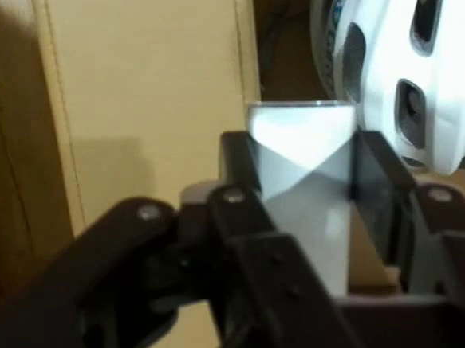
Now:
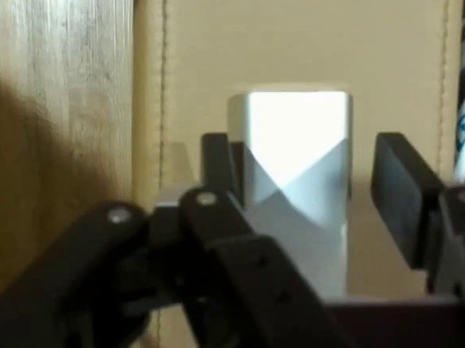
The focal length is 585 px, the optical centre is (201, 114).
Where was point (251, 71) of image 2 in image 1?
out of view
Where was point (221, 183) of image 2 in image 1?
on the gripper
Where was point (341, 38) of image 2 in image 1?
out of view
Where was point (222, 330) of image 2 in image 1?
on the gripper
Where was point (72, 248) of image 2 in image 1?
on the gripper
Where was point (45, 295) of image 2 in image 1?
on the gripper
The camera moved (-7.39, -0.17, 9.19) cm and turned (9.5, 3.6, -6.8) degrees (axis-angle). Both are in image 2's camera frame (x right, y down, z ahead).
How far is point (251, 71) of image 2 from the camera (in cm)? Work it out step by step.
Same point in image 1: out of view, so can't triangulate
Estimated depth ≈ 18.3 cm
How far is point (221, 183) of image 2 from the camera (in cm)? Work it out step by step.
Same point in image 1: it moves with the camera, so can't triangulate
Estimated depth ≈ 13.6 cm
